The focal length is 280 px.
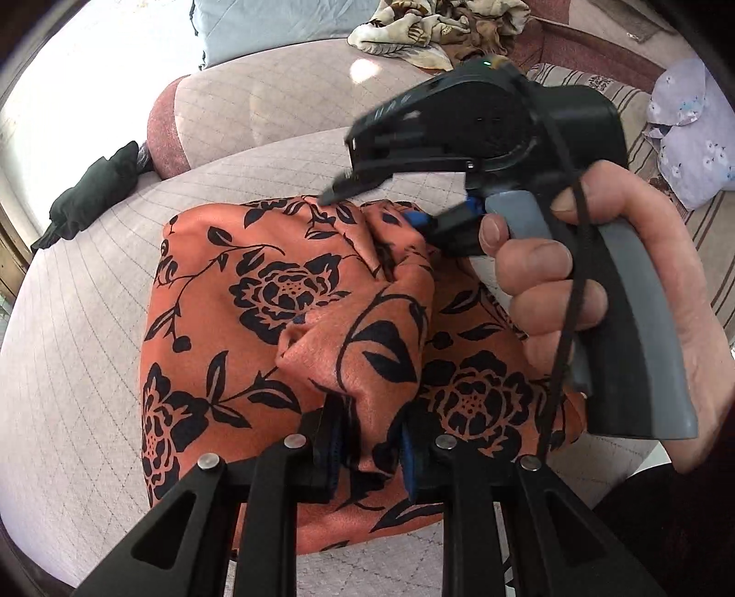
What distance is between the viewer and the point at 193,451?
0.085m

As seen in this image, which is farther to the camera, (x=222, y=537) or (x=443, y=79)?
(x=443, y=79)

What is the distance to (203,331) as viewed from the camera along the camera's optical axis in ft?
0.387

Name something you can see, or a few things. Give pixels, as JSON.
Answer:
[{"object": "quilted beige cushion", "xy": [83, 321]}, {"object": "black garment", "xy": [92, 193]}, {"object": "lilac floral cloth", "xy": [694, 132]}]

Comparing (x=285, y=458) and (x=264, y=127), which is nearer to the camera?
(x=285, y=458)

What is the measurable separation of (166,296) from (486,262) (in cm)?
21.0

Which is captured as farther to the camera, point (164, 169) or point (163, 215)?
point (164, 169)

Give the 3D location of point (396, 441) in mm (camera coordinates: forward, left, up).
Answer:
(86, -10, -42)

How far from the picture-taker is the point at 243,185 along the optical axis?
0.994ft

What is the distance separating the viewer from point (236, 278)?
0.480 feet

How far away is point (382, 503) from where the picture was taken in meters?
0.093

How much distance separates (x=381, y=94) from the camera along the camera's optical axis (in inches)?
16.47

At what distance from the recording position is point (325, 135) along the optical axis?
392 mm

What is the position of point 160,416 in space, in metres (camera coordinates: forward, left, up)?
(0.094, 0.090, -0.045)

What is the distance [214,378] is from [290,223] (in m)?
0.102

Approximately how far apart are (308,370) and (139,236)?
34.4 cm

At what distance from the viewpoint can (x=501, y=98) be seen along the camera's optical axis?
0.083 m

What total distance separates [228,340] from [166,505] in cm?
8.0
